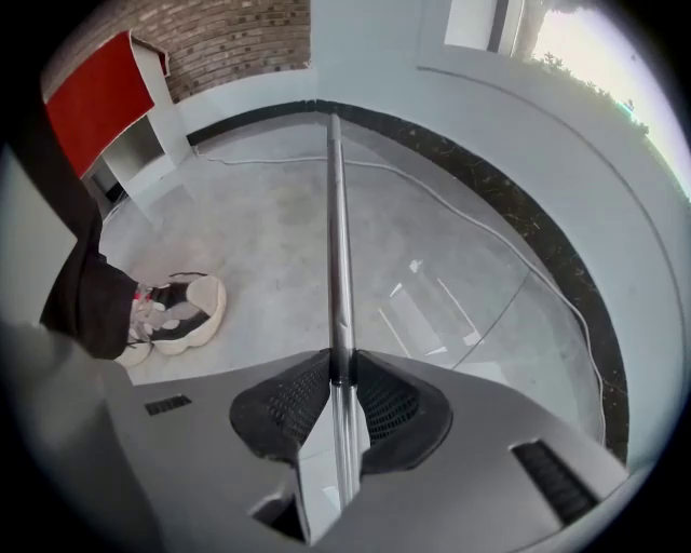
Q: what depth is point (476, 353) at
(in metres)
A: 0.172 metres
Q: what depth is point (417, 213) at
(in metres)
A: 0.300 metres
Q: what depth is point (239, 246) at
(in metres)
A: 0.247 metres
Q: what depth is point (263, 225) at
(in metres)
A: 0.272 metres
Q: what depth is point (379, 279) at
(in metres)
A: 0.225 metres
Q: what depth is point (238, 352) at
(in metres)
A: 0.168 metres
